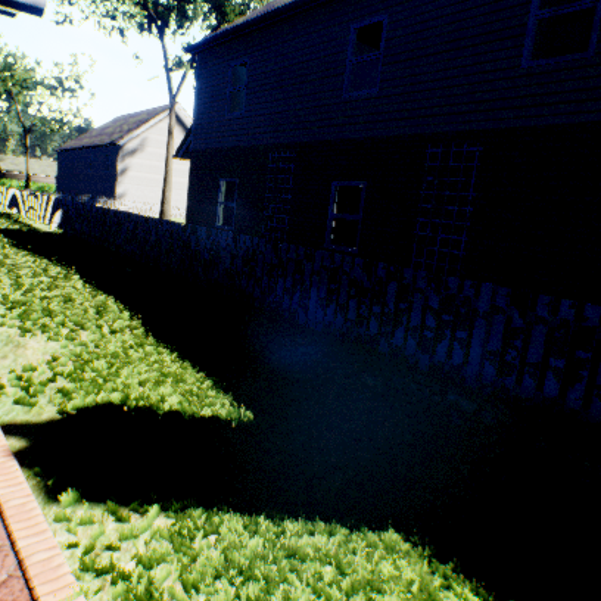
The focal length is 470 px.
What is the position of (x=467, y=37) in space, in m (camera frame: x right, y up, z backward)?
(2.99, 4.80, -8.59)

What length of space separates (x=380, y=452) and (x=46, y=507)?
93.9 inches

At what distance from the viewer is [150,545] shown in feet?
8.27

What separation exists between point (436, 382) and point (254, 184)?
9378 mm

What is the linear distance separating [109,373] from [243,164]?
10.3 meters

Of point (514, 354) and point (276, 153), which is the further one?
point (276, 153)

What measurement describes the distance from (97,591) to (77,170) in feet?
174

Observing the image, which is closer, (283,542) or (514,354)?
(283,542)

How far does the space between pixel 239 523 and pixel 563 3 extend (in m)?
9.14

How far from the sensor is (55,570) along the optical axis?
7.66 ft

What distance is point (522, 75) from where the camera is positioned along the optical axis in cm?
797

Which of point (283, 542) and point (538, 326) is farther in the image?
point (538, 326)

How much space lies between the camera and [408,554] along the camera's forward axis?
9.60ft

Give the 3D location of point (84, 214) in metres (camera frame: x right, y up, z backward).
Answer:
(-7.52, 3.02, -15.50)

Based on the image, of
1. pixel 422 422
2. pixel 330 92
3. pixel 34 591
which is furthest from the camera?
pixel 330 92

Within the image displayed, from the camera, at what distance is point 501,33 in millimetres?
8153

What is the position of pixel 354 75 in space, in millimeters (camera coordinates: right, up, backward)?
(1499, 6537, -13435)

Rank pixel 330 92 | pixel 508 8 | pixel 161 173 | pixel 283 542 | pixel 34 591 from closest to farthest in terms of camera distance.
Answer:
pixel 34 591 < pixel 283 542 < pixel 508 8 < pixel 330 92 < pixel 161 173

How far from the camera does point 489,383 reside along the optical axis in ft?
18.1

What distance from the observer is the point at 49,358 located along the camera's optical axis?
15.7ft

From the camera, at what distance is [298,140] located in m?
12.0

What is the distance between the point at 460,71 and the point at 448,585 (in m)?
8.58

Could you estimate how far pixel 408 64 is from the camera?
31.1 ft
